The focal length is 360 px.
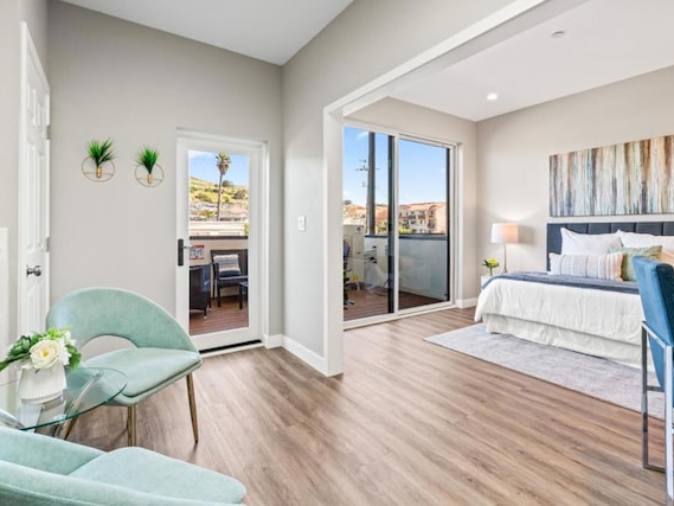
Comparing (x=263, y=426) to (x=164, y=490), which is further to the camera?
(x=263, y=426)

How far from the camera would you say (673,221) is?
3.70 meters

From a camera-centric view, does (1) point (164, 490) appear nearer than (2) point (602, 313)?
Yes

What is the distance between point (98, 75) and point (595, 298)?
4.45 metres

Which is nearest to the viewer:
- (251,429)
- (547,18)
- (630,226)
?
(547,18)

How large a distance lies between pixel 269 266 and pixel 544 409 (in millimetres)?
2570

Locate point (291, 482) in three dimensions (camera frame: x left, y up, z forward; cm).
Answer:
(21, -106, 166)

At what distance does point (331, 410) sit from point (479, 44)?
2.29 metres

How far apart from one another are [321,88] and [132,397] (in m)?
2.60

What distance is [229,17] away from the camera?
285 centimetres

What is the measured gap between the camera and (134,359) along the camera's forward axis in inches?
74.8

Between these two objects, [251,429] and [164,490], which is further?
[251,429]

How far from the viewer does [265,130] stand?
11.8ft

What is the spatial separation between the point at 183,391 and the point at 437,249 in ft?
12.8

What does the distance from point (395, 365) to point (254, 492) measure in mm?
1737

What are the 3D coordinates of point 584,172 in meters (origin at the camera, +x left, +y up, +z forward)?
(-3.07, 1.00, 4.36)

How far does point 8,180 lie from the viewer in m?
1.72

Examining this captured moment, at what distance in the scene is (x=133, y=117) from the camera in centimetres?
297

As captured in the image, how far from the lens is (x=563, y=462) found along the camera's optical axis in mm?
1749

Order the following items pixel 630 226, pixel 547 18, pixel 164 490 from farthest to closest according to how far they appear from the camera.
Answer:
pixel 630 226, pixel 547 18, pixel 164 490

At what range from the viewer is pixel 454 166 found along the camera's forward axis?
17.9ft

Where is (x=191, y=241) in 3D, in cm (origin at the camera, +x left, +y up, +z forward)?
(134, 11, 335)

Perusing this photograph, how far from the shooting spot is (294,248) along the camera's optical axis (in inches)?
136
